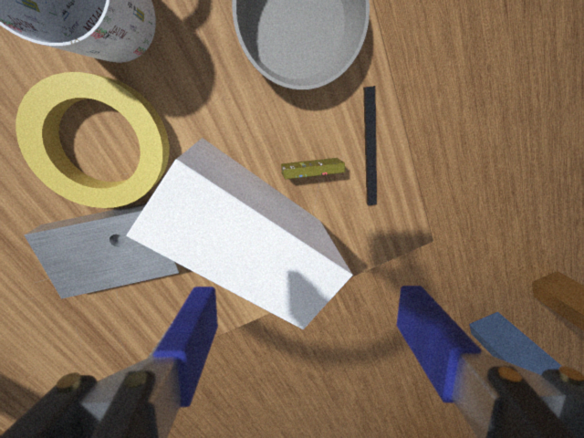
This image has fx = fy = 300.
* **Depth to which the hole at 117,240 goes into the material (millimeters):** 8 millimeters
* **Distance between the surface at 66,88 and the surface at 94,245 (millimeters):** 138 millimeters
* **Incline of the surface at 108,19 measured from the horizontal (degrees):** 89 degrees
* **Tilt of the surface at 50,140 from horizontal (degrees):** 90 degrees
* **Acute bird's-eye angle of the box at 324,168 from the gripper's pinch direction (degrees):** 5 degrees
